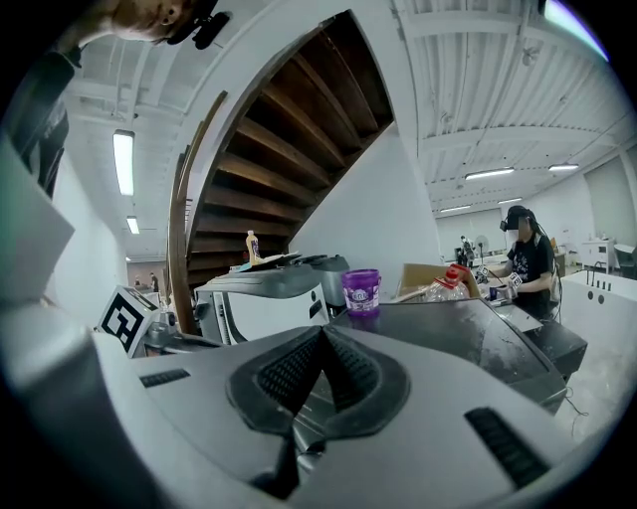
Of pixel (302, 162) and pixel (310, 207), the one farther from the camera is pixel (310, 207).
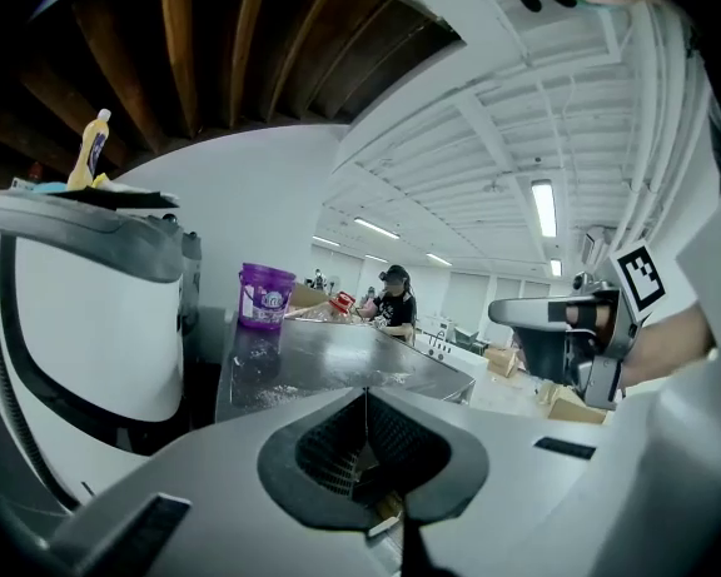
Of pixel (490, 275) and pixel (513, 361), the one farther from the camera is pixel (490, 275).
